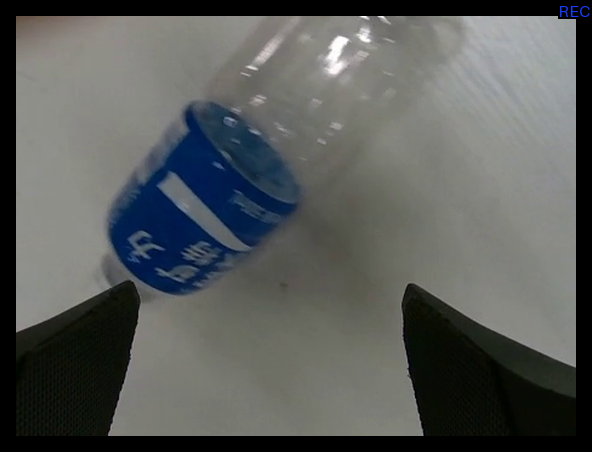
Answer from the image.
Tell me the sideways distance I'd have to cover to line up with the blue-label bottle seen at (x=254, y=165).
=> left: 0.8 cm
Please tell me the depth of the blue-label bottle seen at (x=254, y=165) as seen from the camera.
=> 19.0 cm
